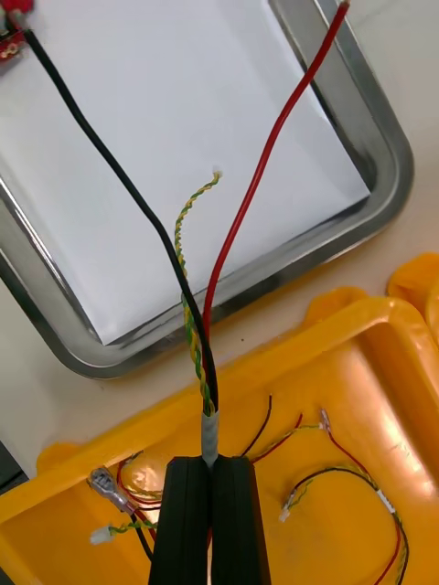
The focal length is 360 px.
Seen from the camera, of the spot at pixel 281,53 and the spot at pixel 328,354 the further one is the spot at pixel 328,354.
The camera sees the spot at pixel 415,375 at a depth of 203 mm.
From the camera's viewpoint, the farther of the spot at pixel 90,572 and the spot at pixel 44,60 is the spot at pixel 90,572.
